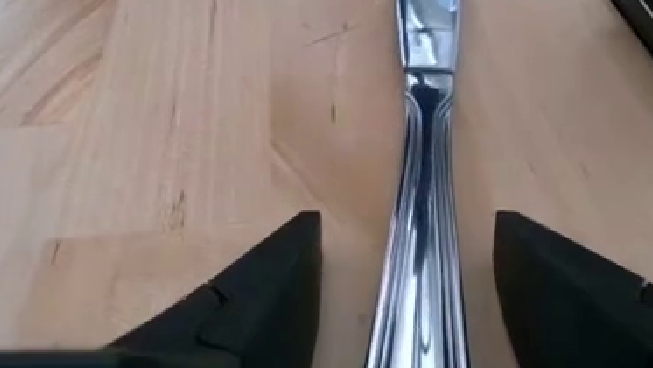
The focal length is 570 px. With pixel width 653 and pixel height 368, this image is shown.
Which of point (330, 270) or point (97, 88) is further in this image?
point (97, 88)

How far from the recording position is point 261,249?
0.297 feet

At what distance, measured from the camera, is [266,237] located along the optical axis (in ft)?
0.313

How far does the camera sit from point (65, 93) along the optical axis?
0.123 m

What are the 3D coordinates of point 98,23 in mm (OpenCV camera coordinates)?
(-55, -39, 137)

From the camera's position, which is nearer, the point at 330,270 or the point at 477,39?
the point at 330,270

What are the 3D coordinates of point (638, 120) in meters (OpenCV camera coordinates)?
(0.063, -0.013, 0.110)

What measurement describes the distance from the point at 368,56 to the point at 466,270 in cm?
5.5

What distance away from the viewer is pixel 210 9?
138 millimetres

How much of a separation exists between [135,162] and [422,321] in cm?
6.2

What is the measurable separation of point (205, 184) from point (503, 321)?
0.188 ft

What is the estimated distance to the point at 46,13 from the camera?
141 mm

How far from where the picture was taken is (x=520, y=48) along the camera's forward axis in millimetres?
125

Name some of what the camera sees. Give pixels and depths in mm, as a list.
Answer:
- table knife (419,174): 99 mm

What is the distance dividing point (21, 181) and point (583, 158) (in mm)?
107

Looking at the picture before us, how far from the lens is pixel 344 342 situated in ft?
0.287

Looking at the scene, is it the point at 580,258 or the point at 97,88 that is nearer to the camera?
the point at 580,258

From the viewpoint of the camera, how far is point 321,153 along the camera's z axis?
110 mm
